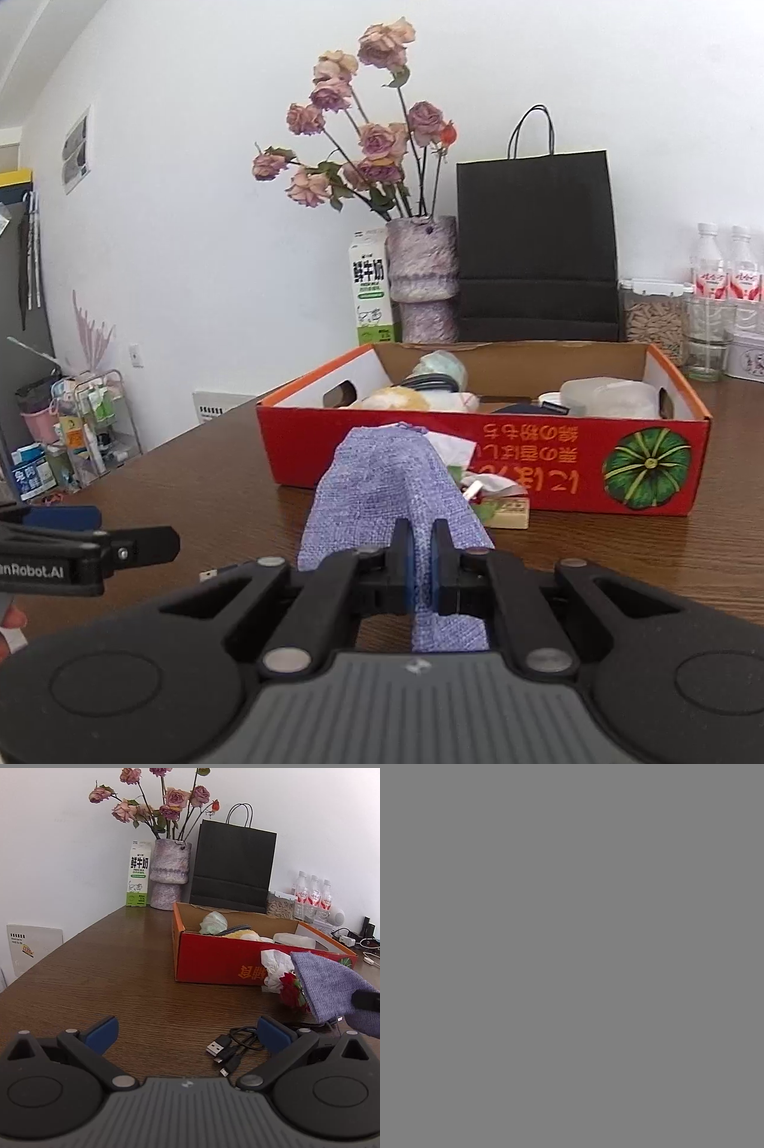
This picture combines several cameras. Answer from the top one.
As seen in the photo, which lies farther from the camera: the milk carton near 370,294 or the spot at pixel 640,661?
the milk carton near 370,294

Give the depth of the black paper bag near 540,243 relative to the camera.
approx. 628 millimeters

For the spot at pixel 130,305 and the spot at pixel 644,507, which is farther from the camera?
the spot at pixel 130,305

